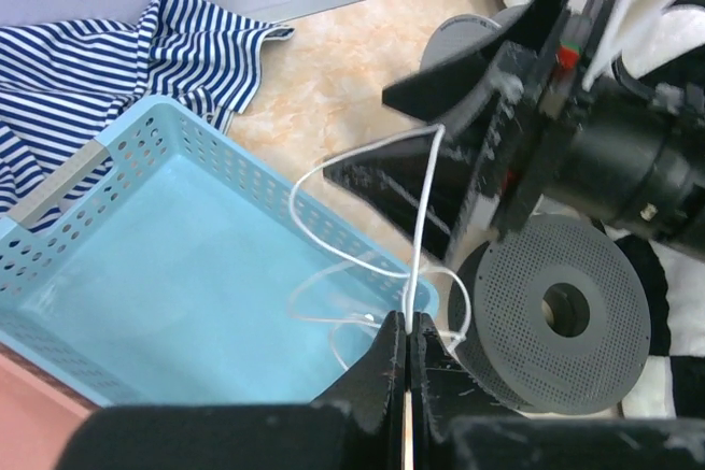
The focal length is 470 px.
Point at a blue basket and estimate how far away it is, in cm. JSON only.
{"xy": [135, 298], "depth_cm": 40.4}
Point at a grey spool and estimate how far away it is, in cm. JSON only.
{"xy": [555, 264], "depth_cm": 46.6}
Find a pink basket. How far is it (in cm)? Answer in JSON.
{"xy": [14, 419], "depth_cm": 35.5}
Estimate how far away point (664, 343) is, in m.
0.480
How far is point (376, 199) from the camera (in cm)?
22.7
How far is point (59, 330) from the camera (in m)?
0.381
